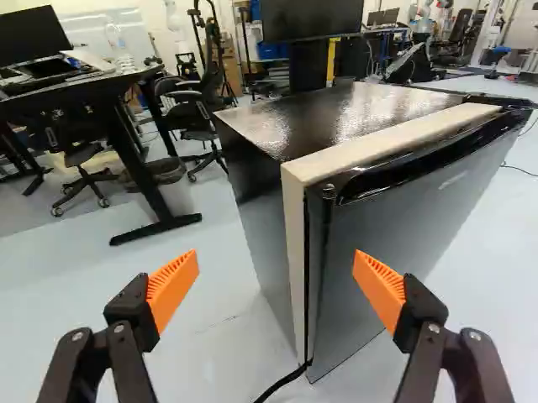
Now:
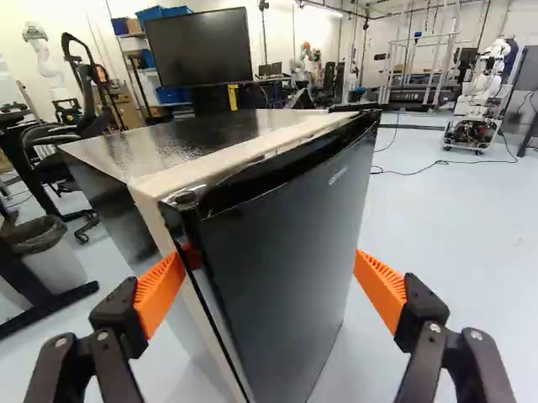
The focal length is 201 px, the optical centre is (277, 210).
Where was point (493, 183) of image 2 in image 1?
out of view
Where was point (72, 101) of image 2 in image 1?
[190, 55]
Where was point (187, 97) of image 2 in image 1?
[285, 53]
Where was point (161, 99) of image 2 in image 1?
[261, 54]
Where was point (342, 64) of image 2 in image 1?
[482, 12]
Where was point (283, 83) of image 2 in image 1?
[396, 35]
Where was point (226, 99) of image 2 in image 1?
[325, 55]
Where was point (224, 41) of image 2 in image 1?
out of view
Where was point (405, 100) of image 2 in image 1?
out of view
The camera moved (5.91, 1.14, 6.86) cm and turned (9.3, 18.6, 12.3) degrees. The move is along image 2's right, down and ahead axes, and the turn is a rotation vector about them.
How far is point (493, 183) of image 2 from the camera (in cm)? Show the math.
Match in image 1: out of view, so can't triangulate
Depth by eye ~ 178.2 cm
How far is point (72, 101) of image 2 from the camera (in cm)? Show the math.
Match in image 1: (190, 55)
Lens distortion: too large to triangulate
Depth by eye ~ 232.9 cm
